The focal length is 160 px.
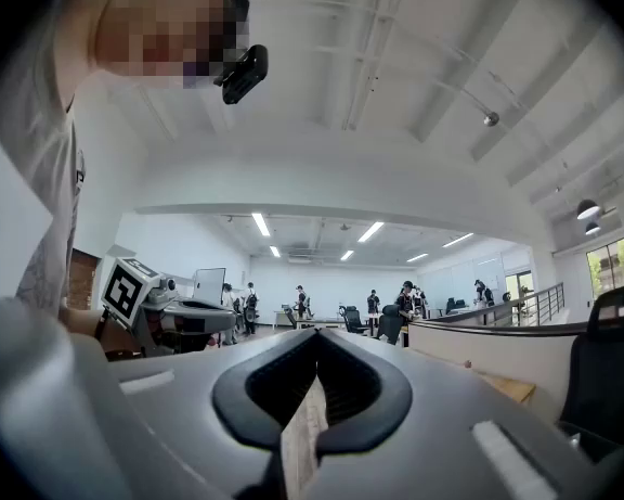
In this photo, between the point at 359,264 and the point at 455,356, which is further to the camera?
the point at 359,264

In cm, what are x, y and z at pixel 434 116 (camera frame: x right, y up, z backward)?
(171.0, 190.8, -156.6)

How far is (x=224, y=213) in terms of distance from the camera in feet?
5.743

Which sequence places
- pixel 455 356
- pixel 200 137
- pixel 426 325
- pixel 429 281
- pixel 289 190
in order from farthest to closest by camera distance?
pixel 429 281 → pixel 200 137 → pixel 289 190 → pixel 426 325 → pixel 455 356

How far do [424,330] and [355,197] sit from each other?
4.860 ft

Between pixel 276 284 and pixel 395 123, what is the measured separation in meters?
5.234

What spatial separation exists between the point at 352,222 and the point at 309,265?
86.56 inches

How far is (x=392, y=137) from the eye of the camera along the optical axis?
6.649ft

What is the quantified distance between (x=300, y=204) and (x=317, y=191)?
0.244 m

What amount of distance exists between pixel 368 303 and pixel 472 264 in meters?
3.770

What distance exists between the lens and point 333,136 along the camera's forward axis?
1927 mm

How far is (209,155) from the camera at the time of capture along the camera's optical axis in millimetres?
1750

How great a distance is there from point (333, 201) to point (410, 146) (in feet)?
5.593

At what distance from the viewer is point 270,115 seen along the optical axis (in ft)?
6.135

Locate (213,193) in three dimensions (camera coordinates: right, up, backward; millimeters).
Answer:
(-1073, 614, -1598)

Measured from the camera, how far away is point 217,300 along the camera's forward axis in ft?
8.773

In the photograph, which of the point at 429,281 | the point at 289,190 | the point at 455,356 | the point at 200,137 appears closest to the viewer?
the point at 455,356

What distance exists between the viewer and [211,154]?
1754 mm

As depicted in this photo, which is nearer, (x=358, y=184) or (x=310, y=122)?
(x=358, y=184)

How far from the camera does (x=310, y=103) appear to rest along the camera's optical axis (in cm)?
173.1

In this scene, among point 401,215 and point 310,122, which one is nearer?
point 401,215

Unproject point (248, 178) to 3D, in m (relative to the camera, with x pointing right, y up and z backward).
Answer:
(-0.704, 0.789, -1.672)

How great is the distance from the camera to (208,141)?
5.960ft
